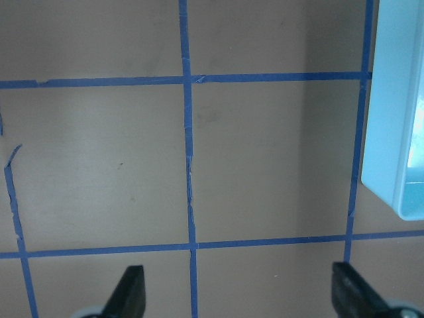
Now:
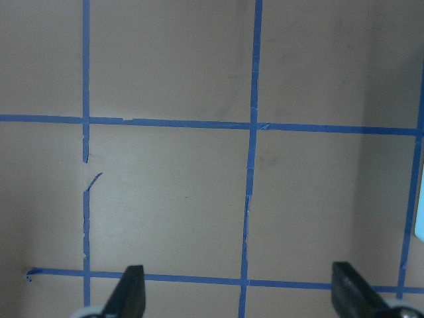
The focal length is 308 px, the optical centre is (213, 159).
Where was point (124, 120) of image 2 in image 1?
[37, 82]
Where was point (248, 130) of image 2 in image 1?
[181, 85]
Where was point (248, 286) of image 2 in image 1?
[197, 249]
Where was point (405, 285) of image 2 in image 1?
[353, 232]
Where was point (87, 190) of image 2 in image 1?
[8, 165]
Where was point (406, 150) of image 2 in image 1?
[350, 95]
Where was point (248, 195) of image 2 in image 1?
[188, 156]
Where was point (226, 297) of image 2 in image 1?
[176, 262]
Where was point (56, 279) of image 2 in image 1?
out of view
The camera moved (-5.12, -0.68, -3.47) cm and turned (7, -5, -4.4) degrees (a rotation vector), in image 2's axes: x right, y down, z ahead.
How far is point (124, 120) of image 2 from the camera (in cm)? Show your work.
In image 1: (37, 82)
Lens distortion: small
With the camera's turn undone = (37, 82) rotated by (-7, 5, 4.4) degrees = (79, 112)
Disparity in x = 79 - 124 = -45 px
Pixels from centre = 79 - 213 = -134 px
Depth = (focal length * move right - pixels from centre * move ahead) / disparity = (308 * (-5.12) - (-134) * (-3.47)) / (-45) = (-1576.96 - 464.98) / (-45) = -2041.94 / (-45) = 45.4 cm
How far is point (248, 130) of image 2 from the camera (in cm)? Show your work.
In image 1: (181, 85)
Lens distortion: small
With the camera's turn undone = (181, 85) rotated by (-7, 5, 4.4) degrees = (213, 123)
Disparity in x = 213 - 248 = -35 px
Pixels from centre = 213 - 213 = 0 px
Depth = (focal length * move right - pixels from centre * move ahead) / disparity = (308 * (-5.12) - 0 * (-3.47)) / (-35) = (-1576.96 - 0) / (-35) = -1576.96 / (-35) = 45.1 cm
